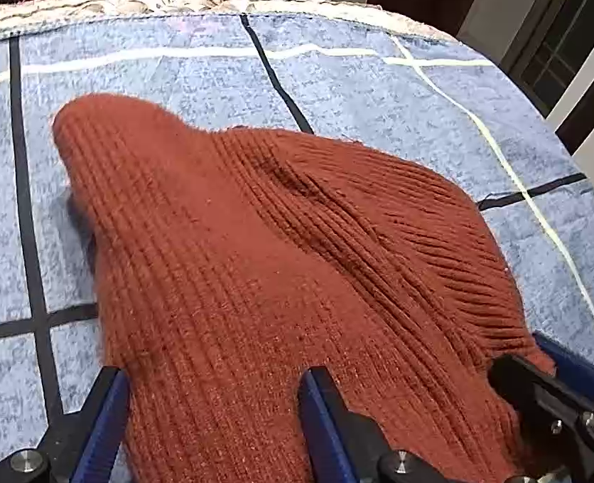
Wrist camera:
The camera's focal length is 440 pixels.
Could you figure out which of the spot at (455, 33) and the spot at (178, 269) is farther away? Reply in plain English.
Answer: It would be the spot at (455, 33).
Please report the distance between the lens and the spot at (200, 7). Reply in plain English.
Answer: About 333 mm.
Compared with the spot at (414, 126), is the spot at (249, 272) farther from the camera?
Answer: no
